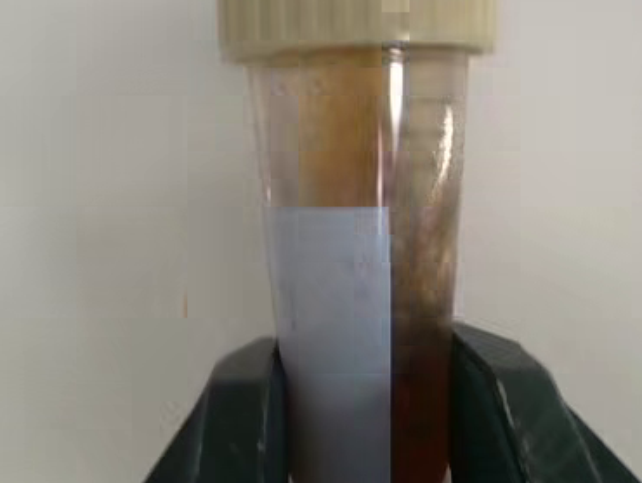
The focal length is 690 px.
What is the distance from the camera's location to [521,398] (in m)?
0.07

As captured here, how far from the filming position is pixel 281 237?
82 millimetres

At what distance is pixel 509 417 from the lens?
68mm

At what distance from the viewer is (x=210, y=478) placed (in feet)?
0.21

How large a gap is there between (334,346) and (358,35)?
0.111 feet

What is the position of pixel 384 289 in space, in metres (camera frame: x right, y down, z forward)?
(0.007, 0.005, 0.078)

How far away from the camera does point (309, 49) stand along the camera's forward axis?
0.242ft

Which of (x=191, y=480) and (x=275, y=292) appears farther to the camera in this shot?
(x=275, y=292)

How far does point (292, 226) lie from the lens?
0.08 meters

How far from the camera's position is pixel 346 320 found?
78mm

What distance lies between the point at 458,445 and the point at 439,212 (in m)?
0.03

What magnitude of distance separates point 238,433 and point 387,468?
0.074 feet

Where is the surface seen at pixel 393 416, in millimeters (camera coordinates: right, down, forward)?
(8, 21, 80)

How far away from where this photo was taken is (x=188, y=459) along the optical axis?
0.07 metres

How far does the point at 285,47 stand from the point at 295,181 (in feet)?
0.05

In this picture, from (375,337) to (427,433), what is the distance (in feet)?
0.05

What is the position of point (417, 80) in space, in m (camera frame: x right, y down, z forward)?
(0.010, -0.017, 0.076)

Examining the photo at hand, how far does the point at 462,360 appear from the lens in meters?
0.08
